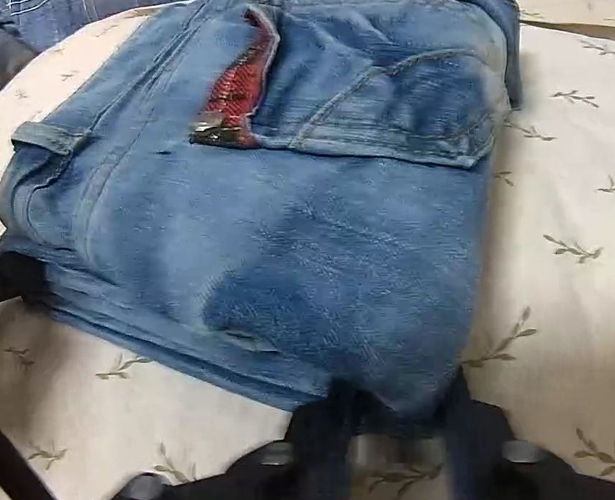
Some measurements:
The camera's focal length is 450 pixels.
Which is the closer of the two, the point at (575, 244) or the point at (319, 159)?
The point at (319, 159), it seems.
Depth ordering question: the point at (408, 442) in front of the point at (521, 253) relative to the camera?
yep
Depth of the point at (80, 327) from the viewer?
Roughly 174 mm from the viewpoint.
